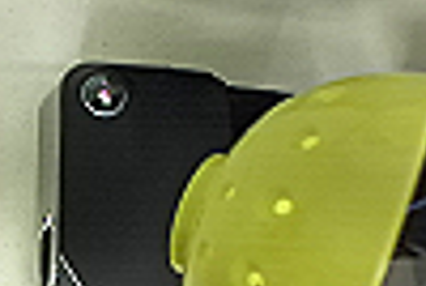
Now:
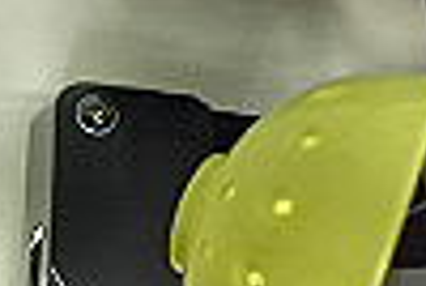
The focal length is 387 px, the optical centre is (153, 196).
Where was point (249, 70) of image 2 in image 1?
[268, 42]
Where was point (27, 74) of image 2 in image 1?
[37, 53]
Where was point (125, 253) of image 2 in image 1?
[135, 240]
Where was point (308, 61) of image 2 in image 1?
[333, 31]
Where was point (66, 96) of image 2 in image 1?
[72, 75]
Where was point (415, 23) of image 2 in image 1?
out of view
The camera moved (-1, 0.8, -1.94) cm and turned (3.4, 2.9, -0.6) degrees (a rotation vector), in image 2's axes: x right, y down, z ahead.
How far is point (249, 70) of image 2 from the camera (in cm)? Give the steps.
In image 1: (268, 42)
Lens distortion: small
With the camera's turn undone = (268, 42) rotated by (-3.4, -2.9, 0.6) degrees = (246, 71)
Disparity in x = 246 - 249 = -3 px, too small to triangulate
Depth ≈ 100.9 cm
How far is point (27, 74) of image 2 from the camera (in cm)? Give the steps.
In image 1: (37, 53)
Lens distortion: small
With the camera's turn undone = (37, 53) rotated by (-3.4, -2.9, 0.6) degrees = (19, 75)
Disparity in x = 19 - 27 = -8 px, too small to triangulate
Depth ≈ 80.2 cm
